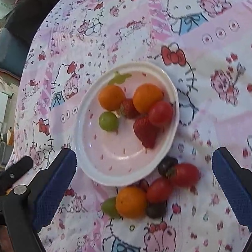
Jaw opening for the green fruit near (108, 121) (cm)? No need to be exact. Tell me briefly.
It measures about 3 cm.
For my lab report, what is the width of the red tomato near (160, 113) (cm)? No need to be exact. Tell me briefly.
About 3 cm across.
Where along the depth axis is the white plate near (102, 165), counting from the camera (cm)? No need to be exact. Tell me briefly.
29 cm or so.
